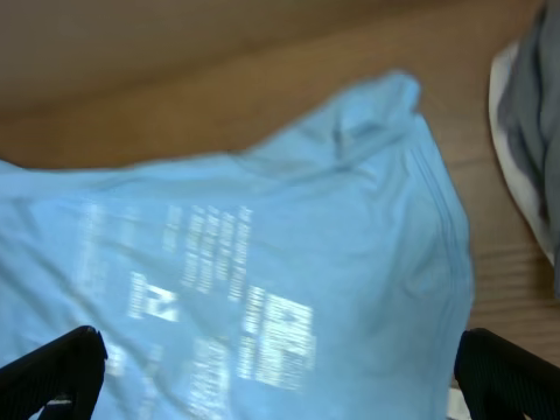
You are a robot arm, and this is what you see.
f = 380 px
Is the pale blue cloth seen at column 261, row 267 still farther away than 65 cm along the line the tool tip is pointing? No.
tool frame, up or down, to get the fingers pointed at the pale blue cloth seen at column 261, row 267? Down.
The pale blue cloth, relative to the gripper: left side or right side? left
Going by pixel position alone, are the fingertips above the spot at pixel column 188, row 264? No.
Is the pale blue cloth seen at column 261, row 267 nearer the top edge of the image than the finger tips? Yes.
